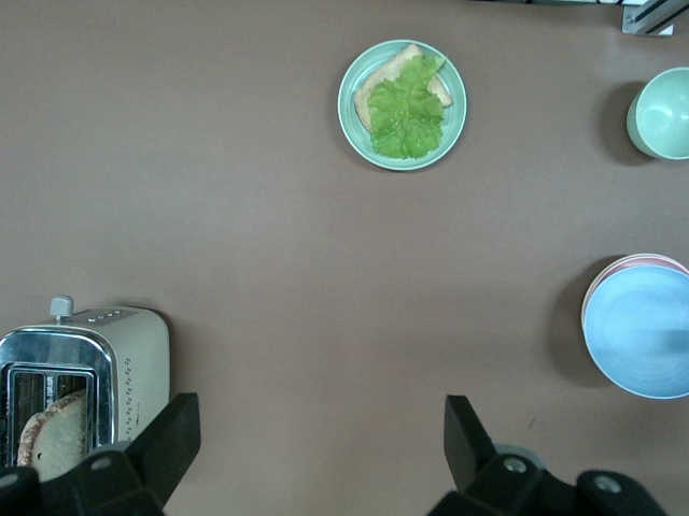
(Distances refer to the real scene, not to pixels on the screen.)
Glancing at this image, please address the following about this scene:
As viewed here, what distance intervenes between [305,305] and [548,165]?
45.6 cm

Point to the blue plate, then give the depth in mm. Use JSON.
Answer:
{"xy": [647, 333], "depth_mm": 669}

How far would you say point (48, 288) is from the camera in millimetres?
666

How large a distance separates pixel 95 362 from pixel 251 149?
0.375 meters

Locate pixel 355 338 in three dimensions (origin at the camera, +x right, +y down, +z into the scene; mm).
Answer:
(13, 123, 679)

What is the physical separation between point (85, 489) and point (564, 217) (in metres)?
0.726

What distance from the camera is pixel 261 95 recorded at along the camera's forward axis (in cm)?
66.1

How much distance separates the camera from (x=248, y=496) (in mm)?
687

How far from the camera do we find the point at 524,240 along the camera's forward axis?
0.678m

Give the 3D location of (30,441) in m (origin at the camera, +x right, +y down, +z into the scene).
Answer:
(-0.357, 0.202, 0.467)

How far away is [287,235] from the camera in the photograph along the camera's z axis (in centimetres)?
67.0

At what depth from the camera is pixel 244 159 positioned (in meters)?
0.664

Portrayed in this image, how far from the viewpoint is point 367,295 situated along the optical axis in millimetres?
676

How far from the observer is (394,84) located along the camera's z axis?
25.10 inches

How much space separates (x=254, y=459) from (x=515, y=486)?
2.215 feet
